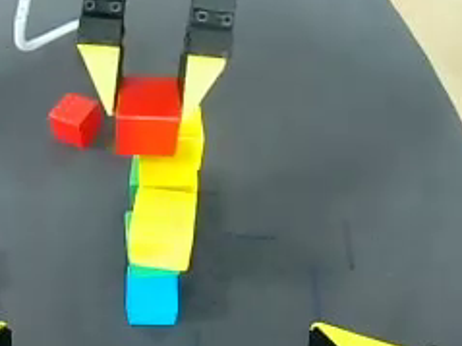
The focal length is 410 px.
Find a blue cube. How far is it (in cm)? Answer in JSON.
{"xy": [151, 292], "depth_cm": 23.4}
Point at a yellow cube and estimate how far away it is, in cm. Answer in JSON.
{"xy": [165, 215], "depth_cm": 19.7}
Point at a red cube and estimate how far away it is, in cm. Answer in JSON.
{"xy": [147, 105], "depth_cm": 19.1}
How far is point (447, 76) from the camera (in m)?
1.687
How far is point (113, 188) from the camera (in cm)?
31.2
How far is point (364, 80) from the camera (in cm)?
40.2
